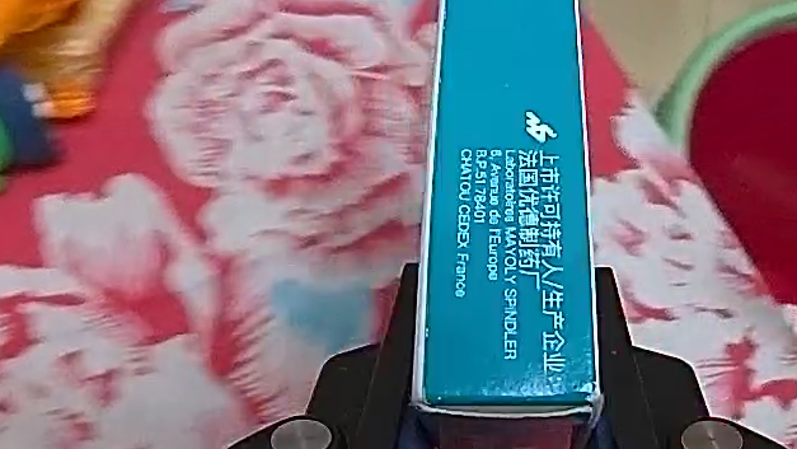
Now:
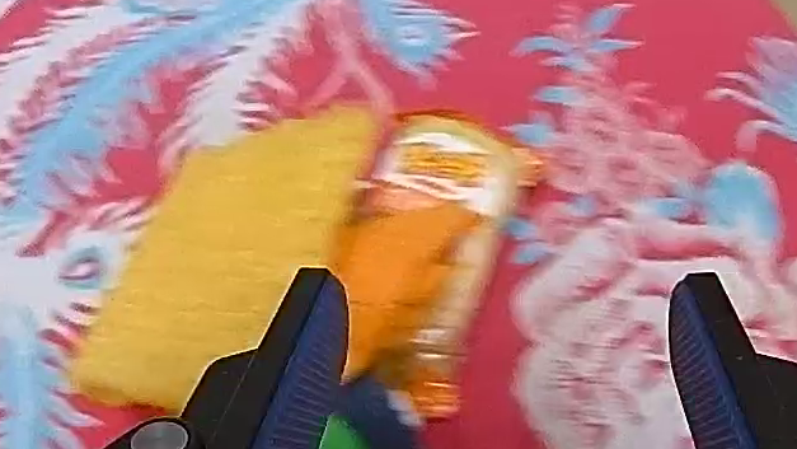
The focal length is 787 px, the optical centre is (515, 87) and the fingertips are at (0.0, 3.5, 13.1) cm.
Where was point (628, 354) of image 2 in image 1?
[255, 84]
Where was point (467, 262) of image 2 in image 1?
out of view
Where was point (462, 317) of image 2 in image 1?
[101, 38]
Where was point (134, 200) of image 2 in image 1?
out of view
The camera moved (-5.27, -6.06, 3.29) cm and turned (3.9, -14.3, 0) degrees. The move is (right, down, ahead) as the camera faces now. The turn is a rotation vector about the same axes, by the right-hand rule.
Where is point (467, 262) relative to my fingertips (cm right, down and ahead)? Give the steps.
Same point in image 1: out of view, so can't triangulate
Depth ≈ 20.7 cm
Right of the camera = (x − centre x) × depth / focal length = (467 − 515) × 20.7 / 787 = -1.3 cm
Down from the camera = (y − centre y) × depth / focal length = (262 − 87) × 20.7 / 787 = 4.6 cm
Offset = (right, down, depth) − fingertips = (-1.3, 4.6, 20.7) − (0.0, 3.5, 13.1) = (-1.3, 1.1, 7.6) cm
Between the fingers? no
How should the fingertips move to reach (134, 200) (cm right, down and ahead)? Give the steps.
Same point in image 1: out of view, so can't triangulate
Depth ≈ 22.4 cm
Right of the camera ≈ -12.0 cm
Down from the camera ≈ 3.5 cm
Offset = (right, down, depth) − fingertips = (-12.0, 3.5, 22.4) − (0.0, 3.5, 13.1) = (-12.0, 0.0, 9.3) cm
Between the fingers? no
